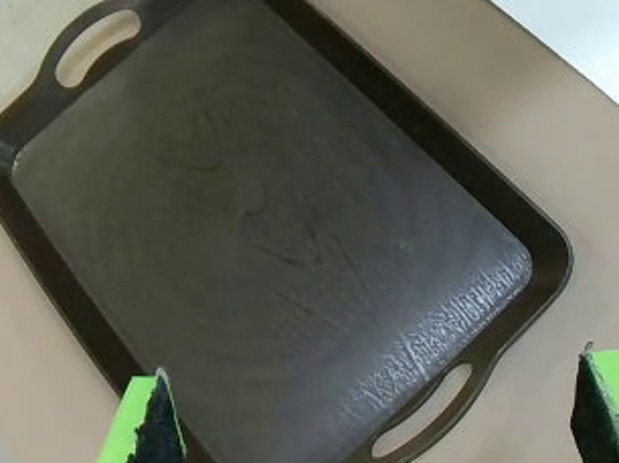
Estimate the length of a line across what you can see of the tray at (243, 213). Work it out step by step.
True size ≈ 29.1 cm
Opposite edges: (108, 378), (401, 84)
Size in the image = √((401 - 108)² + (378 - 84)²) = 415 px
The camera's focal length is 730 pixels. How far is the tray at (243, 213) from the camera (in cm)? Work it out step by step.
Depth = focal length · true size / size in the image = 730 · 29.1 / 415 = 51.2 cm
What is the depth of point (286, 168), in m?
0.53
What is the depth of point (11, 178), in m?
0.56
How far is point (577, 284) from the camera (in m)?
0.47
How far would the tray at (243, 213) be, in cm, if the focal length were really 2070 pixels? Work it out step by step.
Depth = focal length · true size / size in the image = 2070 · 29.1 / 415 = 145.1 cm
